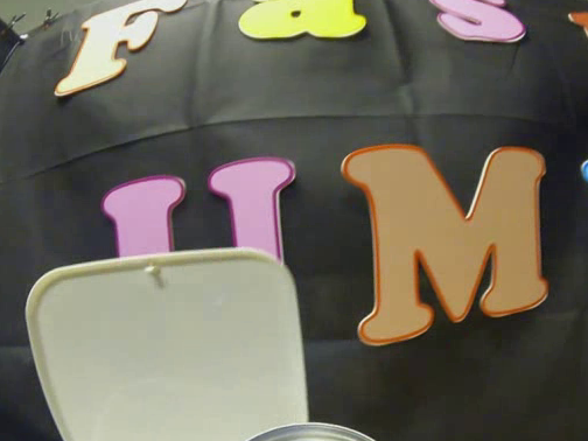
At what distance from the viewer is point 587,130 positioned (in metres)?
0.491

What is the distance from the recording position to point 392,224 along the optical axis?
18.76 inches

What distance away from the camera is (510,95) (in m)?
0.519

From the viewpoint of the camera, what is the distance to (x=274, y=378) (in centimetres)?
22.7

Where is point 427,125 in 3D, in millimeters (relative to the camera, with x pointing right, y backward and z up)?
(198, -527, 174)

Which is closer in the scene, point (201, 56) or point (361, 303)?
point (361, 303)

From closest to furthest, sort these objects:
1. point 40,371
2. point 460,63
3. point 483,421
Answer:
point 40,371 < point 483,421 < point 460,63

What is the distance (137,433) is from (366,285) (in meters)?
0.363

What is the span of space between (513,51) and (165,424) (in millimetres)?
792

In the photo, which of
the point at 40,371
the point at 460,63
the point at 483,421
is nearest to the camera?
the point at 40,371

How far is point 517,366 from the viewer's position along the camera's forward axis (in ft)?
1.493

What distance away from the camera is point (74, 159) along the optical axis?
58.4cm

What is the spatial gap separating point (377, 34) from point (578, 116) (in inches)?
15.35

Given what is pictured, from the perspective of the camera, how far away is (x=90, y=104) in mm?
608

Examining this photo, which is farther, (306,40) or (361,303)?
(306,40)

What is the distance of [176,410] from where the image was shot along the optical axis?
0.206 metres

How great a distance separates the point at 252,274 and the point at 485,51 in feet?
2.057

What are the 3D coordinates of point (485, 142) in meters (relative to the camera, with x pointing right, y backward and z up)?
(0.288, -0.508, 0.151)

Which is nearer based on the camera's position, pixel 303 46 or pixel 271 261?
pixel 271 261

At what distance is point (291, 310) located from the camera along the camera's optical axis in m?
0.235

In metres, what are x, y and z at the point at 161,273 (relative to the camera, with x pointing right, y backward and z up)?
(-0.082, -0.215, -0.034)

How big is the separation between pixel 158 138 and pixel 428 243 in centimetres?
45.5

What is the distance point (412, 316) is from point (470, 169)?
0.262 metres
